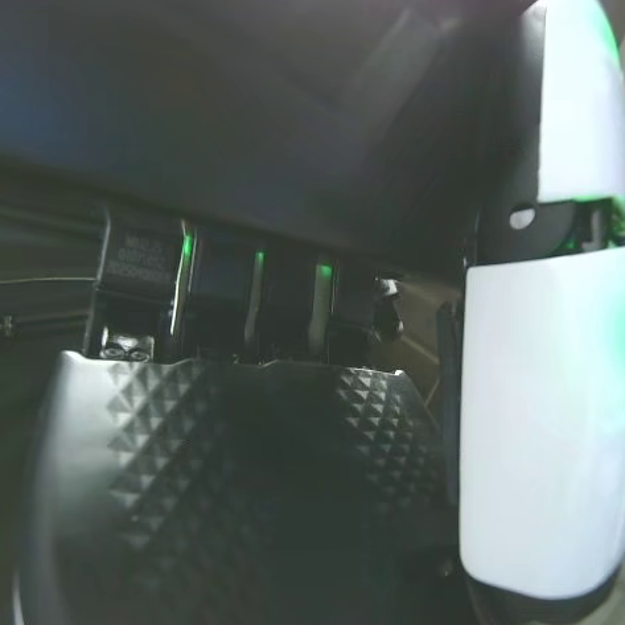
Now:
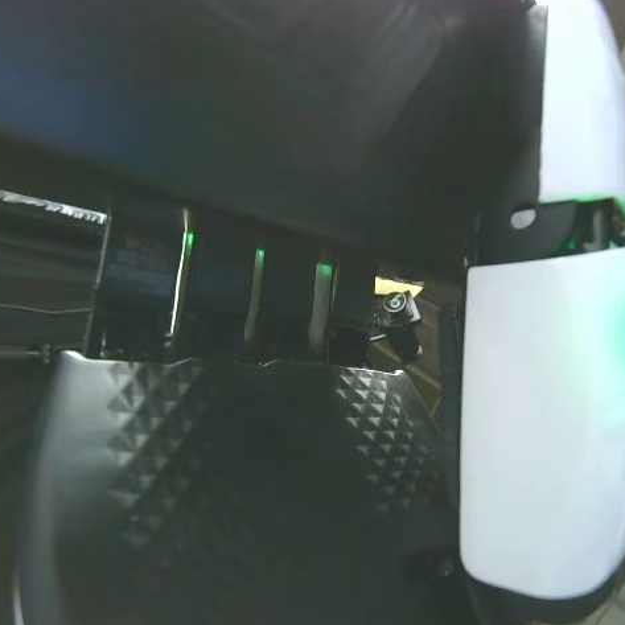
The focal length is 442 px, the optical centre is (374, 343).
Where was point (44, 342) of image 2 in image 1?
[4, 314]
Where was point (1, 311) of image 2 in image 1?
out of view
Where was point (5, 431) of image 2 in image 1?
out of view
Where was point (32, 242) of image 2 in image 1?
out of view
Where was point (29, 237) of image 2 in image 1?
out of view
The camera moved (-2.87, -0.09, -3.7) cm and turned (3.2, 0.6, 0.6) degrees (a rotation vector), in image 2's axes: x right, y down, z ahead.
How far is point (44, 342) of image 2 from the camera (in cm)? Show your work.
In image 1: (4, 314)
Lens distortion: too large to triangulate
Estimated depth ≈ 54.3 cm
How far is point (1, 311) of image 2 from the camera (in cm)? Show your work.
In image 1: out of view, so can't triangulate
Estimated depth ≈ 54.1 cm
